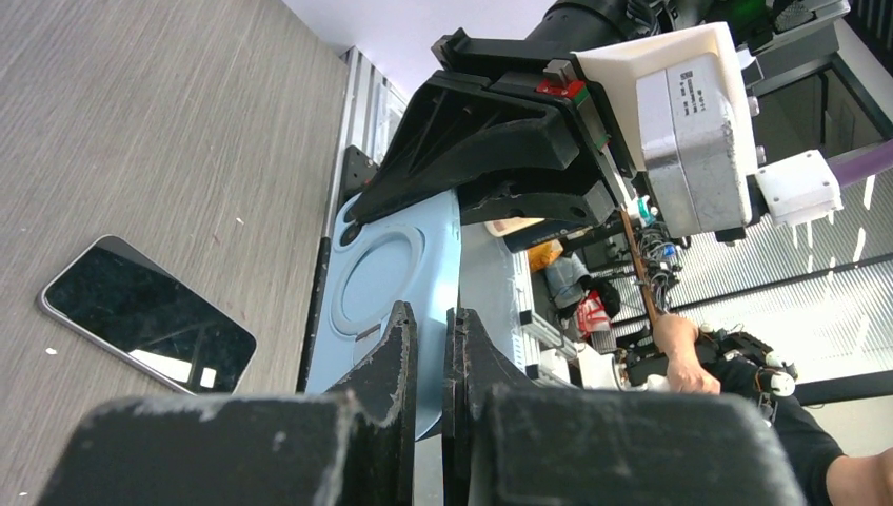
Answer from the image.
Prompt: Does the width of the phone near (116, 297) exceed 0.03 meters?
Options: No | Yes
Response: Yes

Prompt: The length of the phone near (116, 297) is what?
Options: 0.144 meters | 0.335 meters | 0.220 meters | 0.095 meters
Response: 0.144 meters

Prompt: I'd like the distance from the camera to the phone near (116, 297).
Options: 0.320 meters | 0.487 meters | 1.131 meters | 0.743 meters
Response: 0.320 meters

